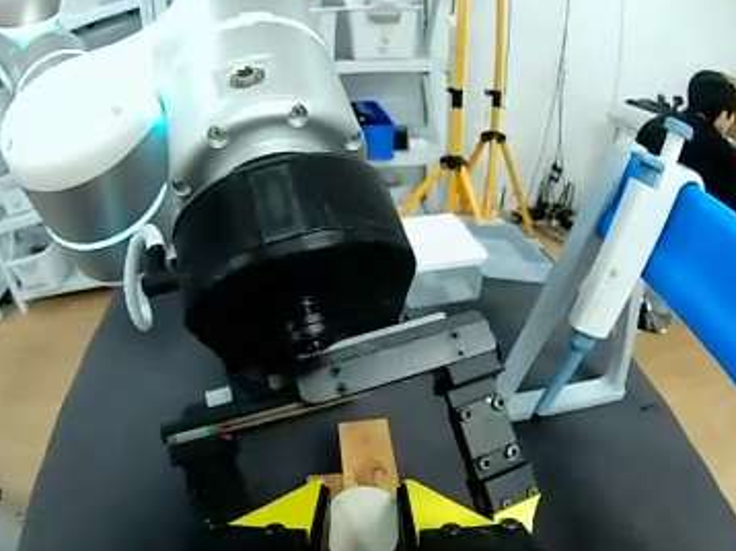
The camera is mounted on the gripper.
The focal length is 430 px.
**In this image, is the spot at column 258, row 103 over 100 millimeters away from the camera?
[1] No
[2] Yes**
2

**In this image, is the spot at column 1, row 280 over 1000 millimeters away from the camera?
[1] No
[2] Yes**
2

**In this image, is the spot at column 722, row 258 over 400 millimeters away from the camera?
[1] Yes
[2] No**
2

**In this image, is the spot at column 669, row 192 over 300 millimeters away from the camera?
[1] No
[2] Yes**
1

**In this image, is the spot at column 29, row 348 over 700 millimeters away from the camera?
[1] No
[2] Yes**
2

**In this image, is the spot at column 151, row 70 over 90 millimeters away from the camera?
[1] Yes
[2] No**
1

